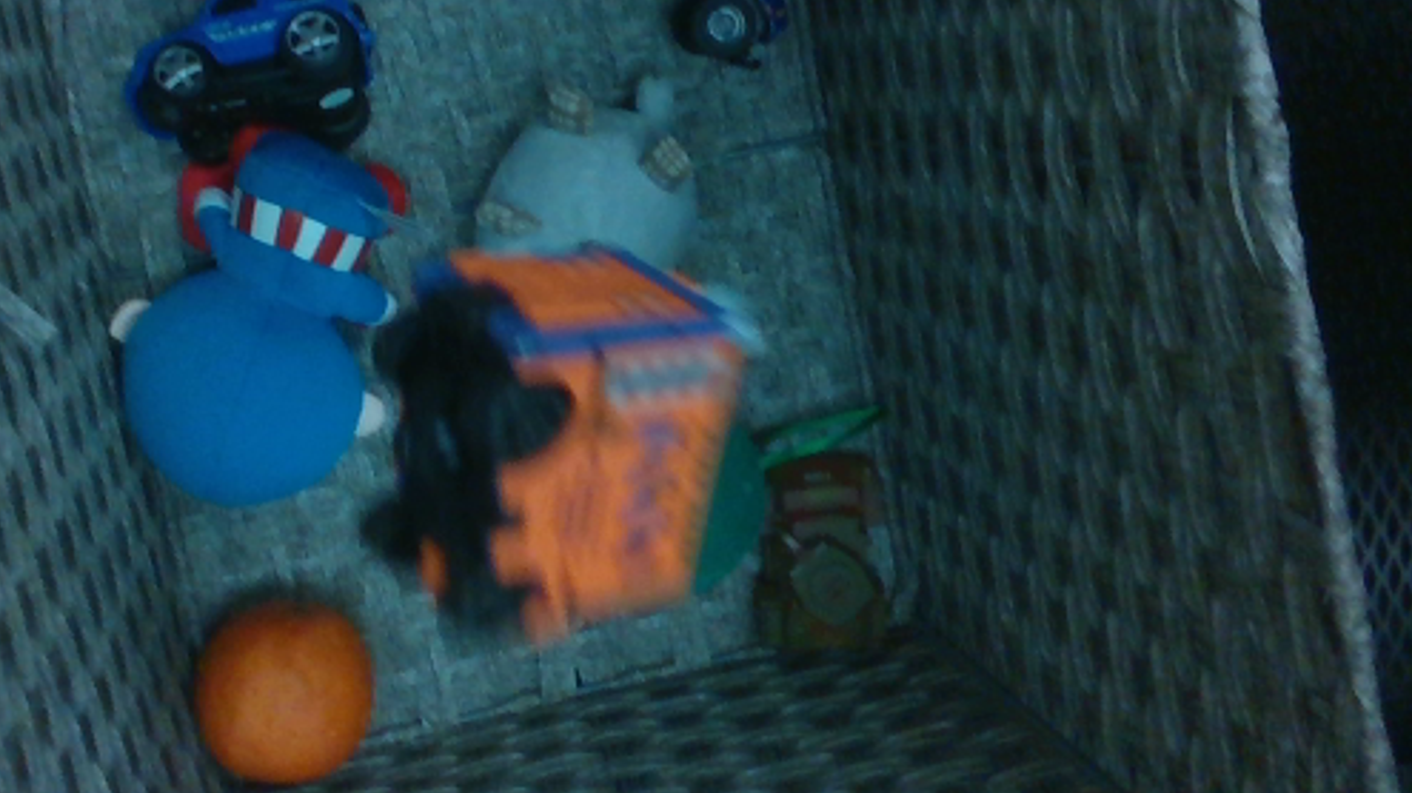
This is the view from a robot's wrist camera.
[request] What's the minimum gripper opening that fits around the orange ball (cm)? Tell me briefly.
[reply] That'd be about 4.6 centimeters.
